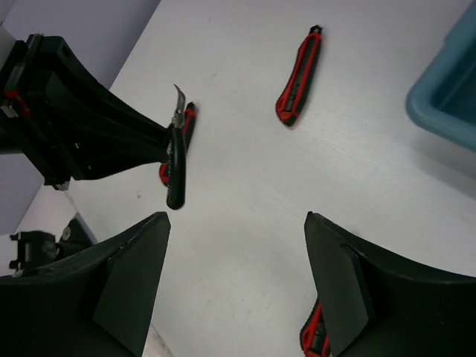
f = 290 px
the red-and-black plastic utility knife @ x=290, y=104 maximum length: 156 mm.
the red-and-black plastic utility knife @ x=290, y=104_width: 31 mm.
